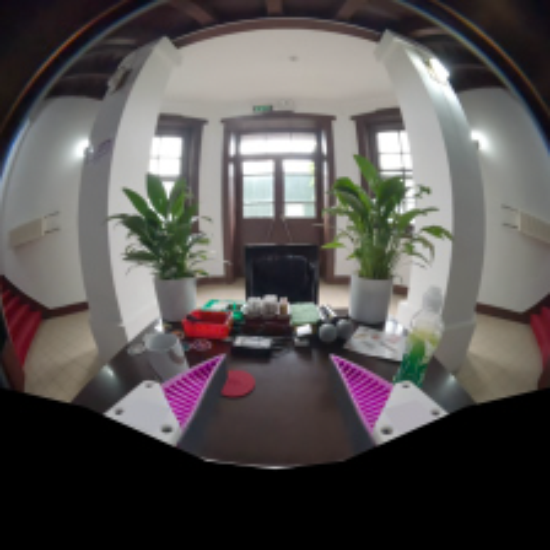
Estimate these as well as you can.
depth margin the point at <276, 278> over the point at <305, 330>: 57.3 centimeters.
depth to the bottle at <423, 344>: 28.2 centimeters.
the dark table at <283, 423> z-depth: 31.0 centimeters.
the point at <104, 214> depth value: 95.5 centimeters.
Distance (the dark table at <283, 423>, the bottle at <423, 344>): 27.7 centimeters.
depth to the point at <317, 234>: 379.2 centimeters.
